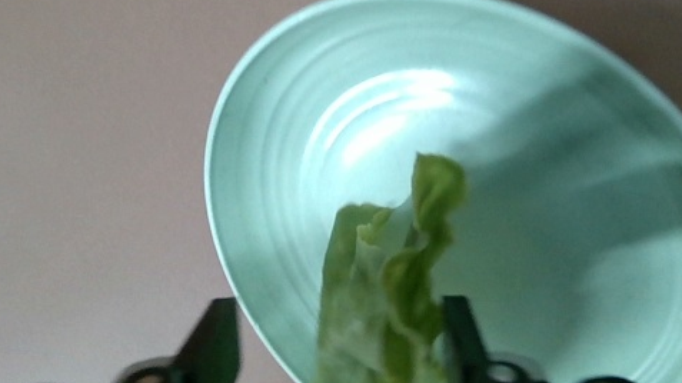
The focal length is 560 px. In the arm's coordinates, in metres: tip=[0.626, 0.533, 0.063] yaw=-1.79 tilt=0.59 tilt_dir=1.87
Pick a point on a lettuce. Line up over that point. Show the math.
Lettuce: pixel (386, 330)
Spot straight below the gripper: (340, 319)
Offset right in the image ~ 0.016 m
Offset up in the image ~ 0.003 m
Image right, in the arm's axes = (cos(yaw), sin(yaw)) = (cos(-1.79), sin(-1.79)) = (-0.217, -0.976)
Image up, in the arm's axes = (-sin(yaw), cos(yaw)) = (0.976, -0.217)
Move = offset right * image right + offset up * image up = 0.016 * (-0.217, -0.976) + 0.003 * (0.976, -0.217) = (-0.001, -0.016) m
Goal = tip + move = (0.626, 0.533) + (-0.001, -0.016) = (0.625, 0.517) m
Distance to move = sqrt((-0.001)**2 + (-0.016)**2) = 0.016 m
Lined up to begin with (within 0.02 m)? 0.016 < 0.02, so yes
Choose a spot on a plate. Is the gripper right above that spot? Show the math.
Plate: pixel (604, 202)
Spot straight below the gripper: (340, 319)
Offset right in the image ~ 0.061 m
Offset up in the image ~ 0.029 m
Image right, in the arm's axes = (cos(yaw), sin(yaw)) = (cos(-1.79), sin(-1.79)) = (-0.217, -0.976)
Image up, in the arm's axes = (-sin(yaw), cos(yaw)) = (0.976, -0.217)
Move = offset right * image right + offset up * image up = 0.061 * (-0.217, -0.976) + 0.029 * (0.976, -0.217) = (0.015, -0.066) m
Goal = tip + move = (0.626, 0.533) + (0.015, -0.066) = (0.641, 0.467) m
Distance to move = sqrt(0.015**2 + (-0.066)**2) = 0.068 m
Lined up (within 0.02 m)? 0.068 >= 0.02, so no
